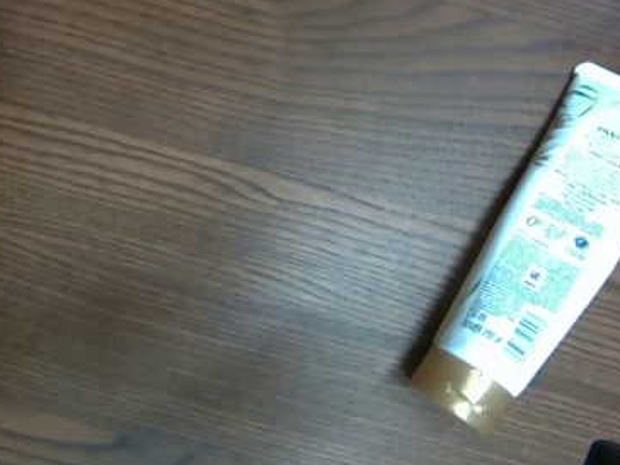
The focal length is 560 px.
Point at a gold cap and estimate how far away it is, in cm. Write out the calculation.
Position in the image: (459, 387)
Endpoints: (421, 361), (501, 416)
Span in the image = sqrt((501 - 421)**2 + (416 - 361)**2) = 97 px
Physical span ~ 4.7 cm
Distance from the camera = focal length * physical span / span in the image = 560 * 4.7 / 97 = 27.1 cm
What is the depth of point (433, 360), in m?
0.28
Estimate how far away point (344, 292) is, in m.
0.31
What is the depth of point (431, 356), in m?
0.29
